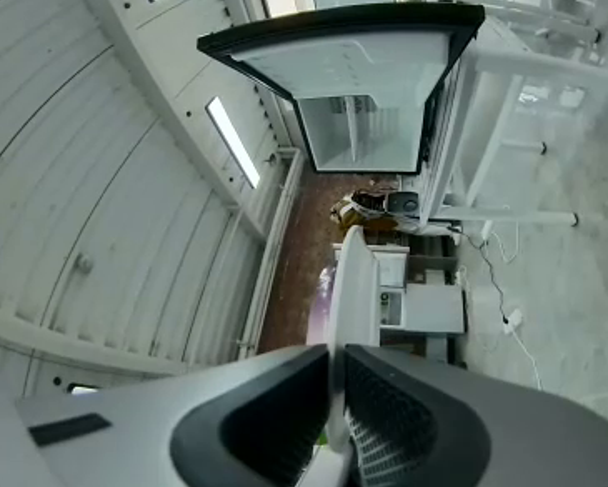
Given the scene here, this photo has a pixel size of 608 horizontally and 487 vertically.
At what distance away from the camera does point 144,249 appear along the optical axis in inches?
82.28

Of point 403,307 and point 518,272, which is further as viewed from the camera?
point 403,307

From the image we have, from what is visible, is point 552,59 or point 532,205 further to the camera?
point 532,205

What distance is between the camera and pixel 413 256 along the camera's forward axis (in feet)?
9.678

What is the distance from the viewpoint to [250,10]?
2.545 m

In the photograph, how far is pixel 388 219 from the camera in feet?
9.737

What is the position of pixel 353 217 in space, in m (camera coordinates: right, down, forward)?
(0.616, -0.320, 3.059)

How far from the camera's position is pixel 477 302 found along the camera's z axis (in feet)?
6.661

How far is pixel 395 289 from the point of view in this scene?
2705 mm

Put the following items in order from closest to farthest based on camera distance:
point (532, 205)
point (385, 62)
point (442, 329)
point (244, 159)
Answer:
1. point (385, 62)
2. point (532, 205)
3. point (442, 329)
4. point (244, 159)

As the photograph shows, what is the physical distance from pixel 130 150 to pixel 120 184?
0.289 m

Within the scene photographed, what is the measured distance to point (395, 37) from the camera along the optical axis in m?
0.299

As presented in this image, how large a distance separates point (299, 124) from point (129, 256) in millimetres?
1877

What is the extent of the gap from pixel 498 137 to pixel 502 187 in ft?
4.154

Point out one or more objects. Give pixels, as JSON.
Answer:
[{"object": "plate", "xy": [348, 281]}]

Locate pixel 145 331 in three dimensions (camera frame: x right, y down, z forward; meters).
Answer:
(-1.446, 0.795, 2.102)

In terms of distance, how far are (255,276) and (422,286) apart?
2334 millimetres

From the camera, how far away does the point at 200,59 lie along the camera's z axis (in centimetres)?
235.5
